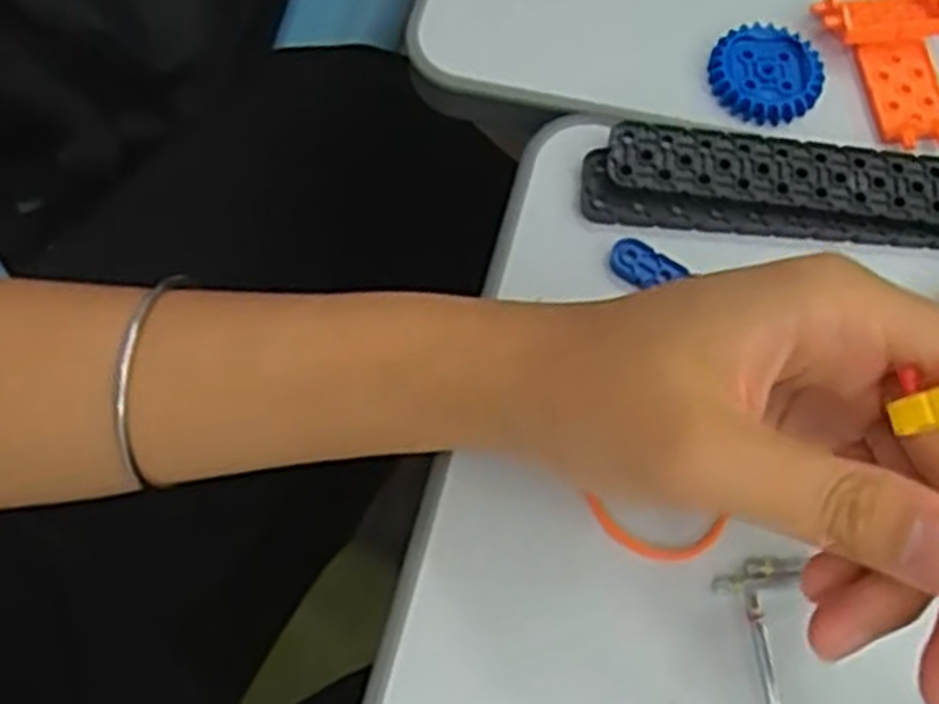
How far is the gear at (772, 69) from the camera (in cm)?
37.0
